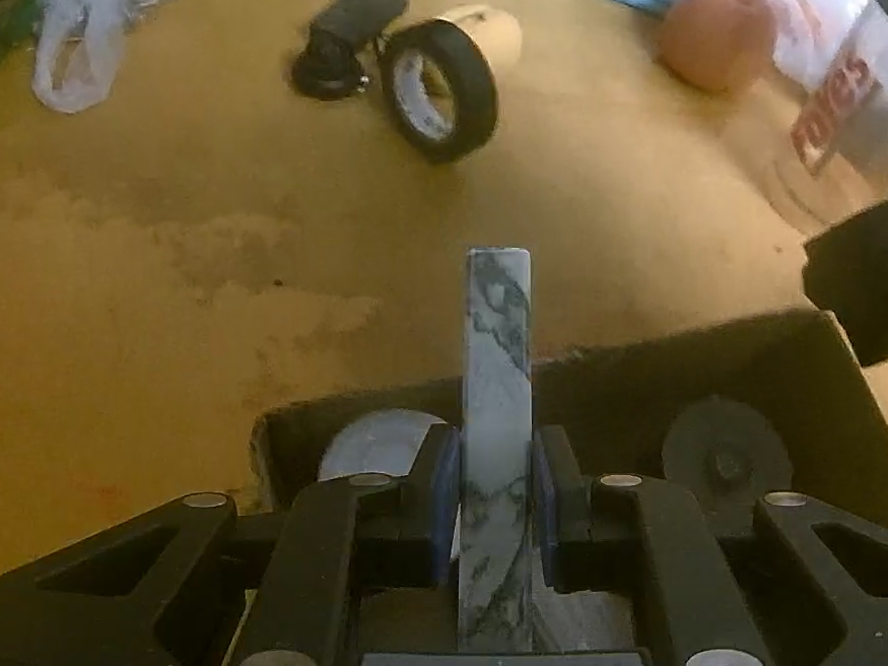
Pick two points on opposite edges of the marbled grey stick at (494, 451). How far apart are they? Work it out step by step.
Actual size ≈ 1.1 cm
Edge pixels: (462, 451), (529, 451)
Size in the image = 529 - 462 = 67 px
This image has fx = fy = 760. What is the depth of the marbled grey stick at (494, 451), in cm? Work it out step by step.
Distance = focal length · actual size / size in the image = 760 · 1.1 / 67 = 12.5 cm
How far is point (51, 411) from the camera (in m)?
0.282
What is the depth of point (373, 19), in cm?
44.0
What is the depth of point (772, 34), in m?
0.466
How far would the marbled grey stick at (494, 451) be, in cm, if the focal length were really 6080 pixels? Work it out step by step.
Distance = focal length · actual size / size in the image = 6080 · 1.1 / 67 = 99.8 cm
